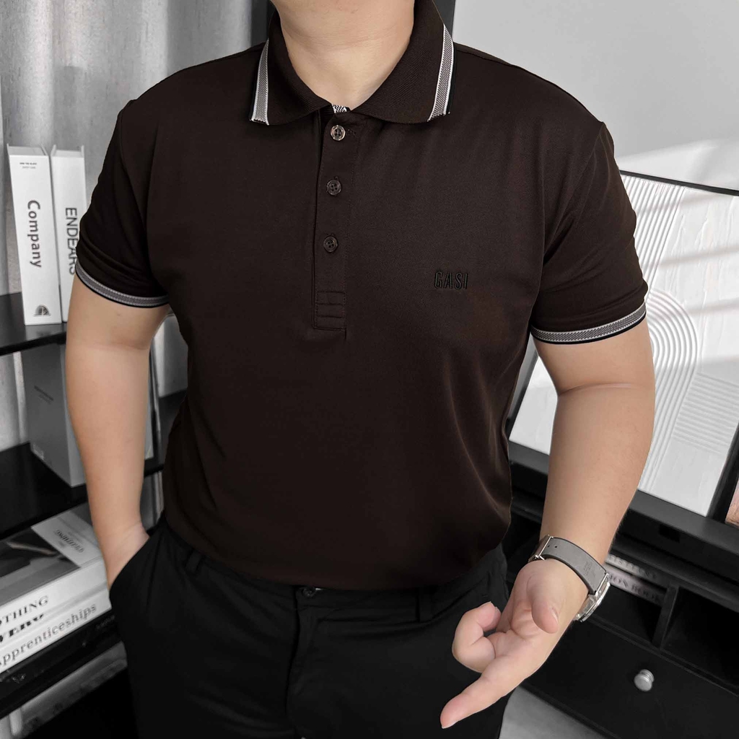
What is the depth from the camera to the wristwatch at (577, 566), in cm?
63.0
